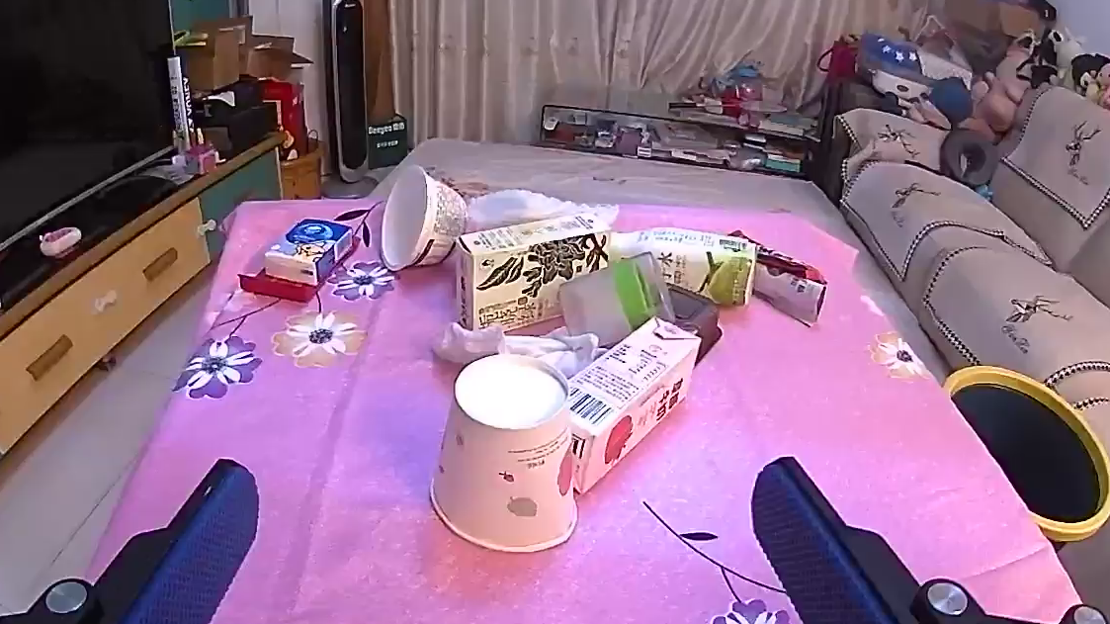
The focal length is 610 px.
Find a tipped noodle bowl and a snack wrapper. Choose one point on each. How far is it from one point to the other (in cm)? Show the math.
Tipped noodle bowl: pixel (421, 220), depth ~ 50.3 cm
Snack wrapper: pixel (795, 284), depth ~ 48.4 cm
Gap in the image plane ~ 32.6 cm
Depth gap = 50.3 - 48.4 = 1.9 cm
Total distance = sqrt(gap in the image plane**2 + depth gap**2) = sqrt(32.6**2 + 1.9**2) = 32.7 cm
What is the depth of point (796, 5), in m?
2.404
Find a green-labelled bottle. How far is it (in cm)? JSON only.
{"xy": [701, 264], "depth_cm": 48.1}
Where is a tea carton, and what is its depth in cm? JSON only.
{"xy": [533, 269], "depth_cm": 44.7}
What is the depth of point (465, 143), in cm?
276.5
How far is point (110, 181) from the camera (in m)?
1.648
